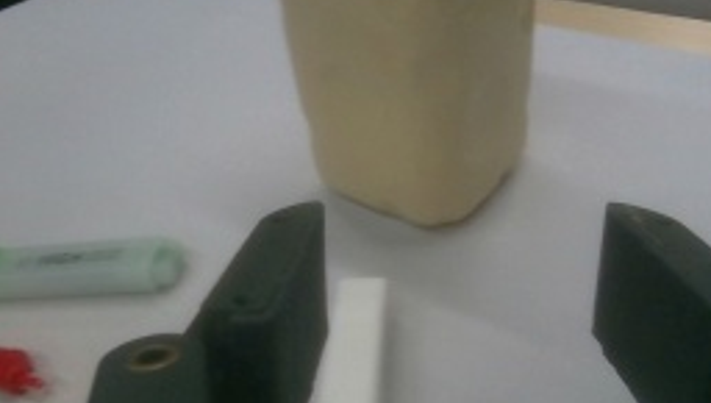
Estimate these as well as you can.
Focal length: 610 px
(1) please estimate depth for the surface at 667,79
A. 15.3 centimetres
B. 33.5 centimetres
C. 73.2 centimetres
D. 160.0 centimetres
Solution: B
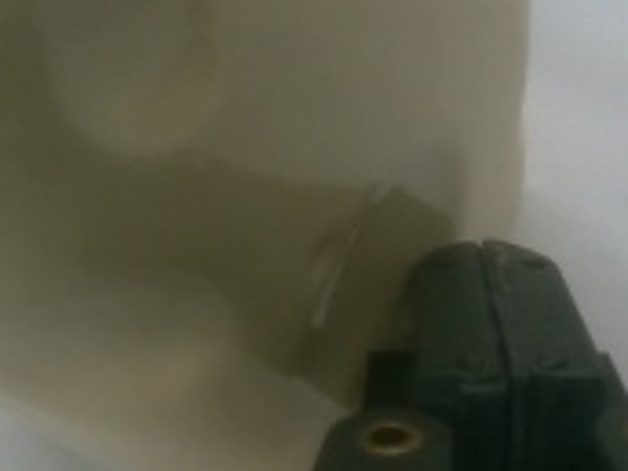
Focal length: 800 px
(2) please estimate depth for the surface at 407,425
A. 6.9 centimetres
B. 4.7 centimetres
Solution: A
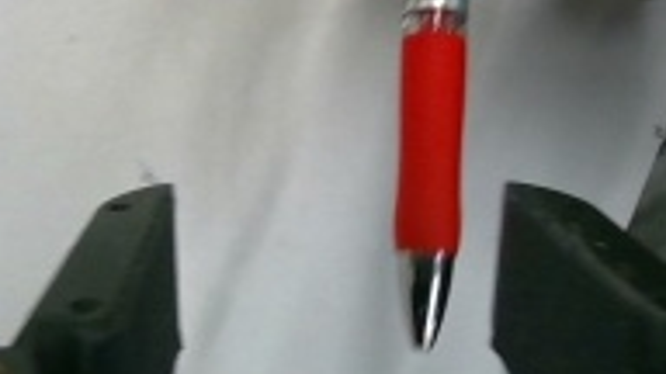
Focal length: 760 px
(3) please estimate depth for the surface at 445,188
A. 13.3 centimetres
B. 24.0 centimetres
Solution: A
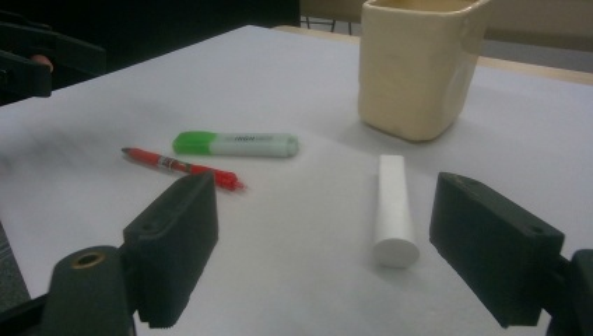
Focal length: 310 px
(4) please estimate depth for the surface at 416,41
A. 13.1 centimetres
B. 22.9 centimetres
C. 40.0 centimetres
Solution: B
